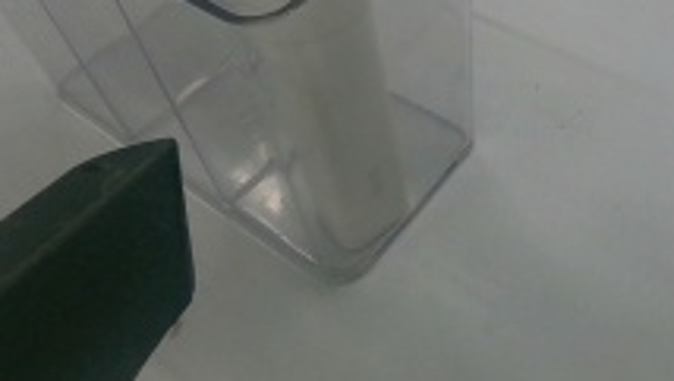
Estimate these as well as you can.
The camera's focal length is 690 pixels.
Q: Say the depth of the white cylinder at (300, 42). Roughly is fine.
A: 4 in
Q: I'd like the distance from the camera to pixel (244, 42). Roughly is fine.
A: 4 in
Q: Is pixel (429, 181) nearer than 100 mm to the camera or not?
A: no
